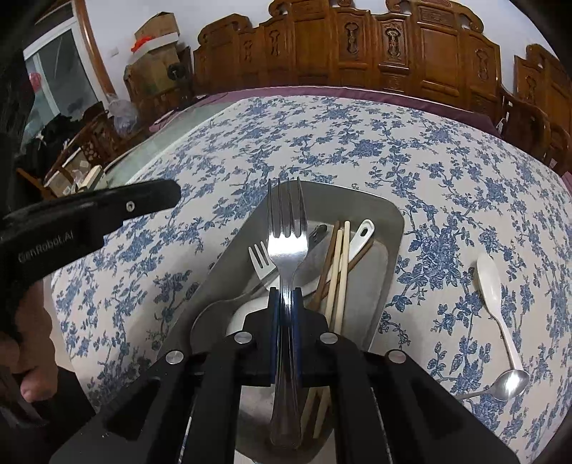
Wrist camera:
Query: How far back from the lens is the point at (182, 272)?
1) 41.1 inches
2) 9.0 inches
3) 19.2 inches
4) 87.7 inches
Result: 2)
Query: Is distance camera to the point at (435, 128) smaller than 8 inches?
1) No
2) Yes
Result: 1)
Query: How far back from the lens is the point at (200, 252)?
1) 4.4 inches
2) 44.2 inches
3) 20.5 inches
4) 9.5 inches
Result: 4)
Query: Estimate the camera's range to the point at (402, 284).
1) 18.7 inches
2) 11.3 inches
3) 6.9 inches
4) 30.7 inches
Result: 3)
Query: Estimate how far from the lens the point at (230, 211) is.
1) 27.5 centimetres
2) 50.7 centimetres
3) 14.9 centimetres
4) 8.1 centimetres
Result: 1)
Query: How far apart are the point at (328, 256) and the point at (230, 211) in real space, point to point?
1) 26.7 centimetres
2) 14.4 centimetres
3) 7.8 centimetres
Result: 2)
